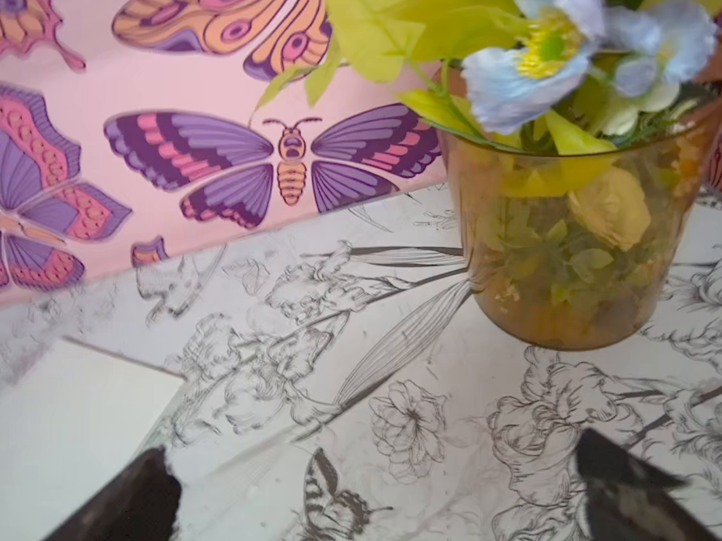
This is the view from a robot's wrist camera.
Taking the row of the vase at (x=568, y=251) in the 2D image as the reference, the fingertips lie below it.
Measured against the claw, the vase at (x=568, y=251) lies right.
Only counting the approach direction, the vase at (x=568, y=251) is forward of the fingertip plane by 6.4 inches.
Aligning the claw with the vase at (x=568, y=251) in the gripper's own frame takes 4.5 inches right and 1.5 inches down.
